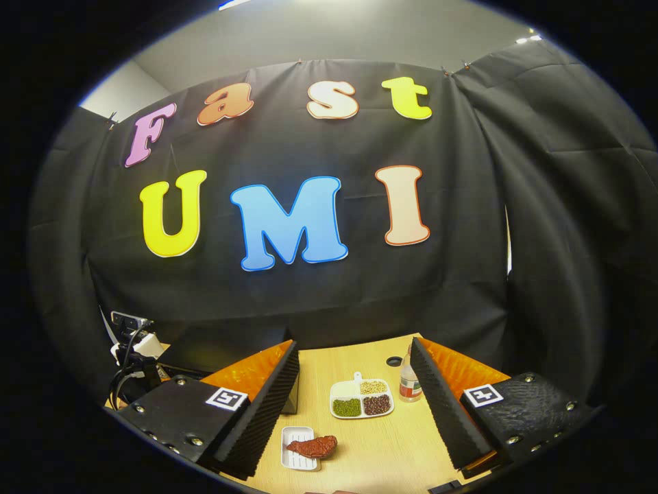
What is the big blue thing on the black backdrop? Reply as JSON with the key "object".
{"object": "letter M"}
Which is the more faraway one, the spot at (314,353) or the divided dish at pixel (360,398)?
the spot at (314,353)
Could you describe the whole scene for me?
A gripper with two black and orange fingers reaches over a light wooden table holding a divided dish of small bean-like items, a small white tray with a reddish-brown item on it, and a bottle. Behind the table hangs a black cloth with colorful letters spelling "Fast UMI". Some camera-like equipment with cables sits on the left.
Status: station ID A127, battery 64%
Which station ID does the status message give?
The station ID is A127.
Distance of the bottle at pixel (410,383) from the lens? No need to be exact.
around 14 in
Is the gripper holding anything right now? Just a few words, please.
Nothing, it's empty.
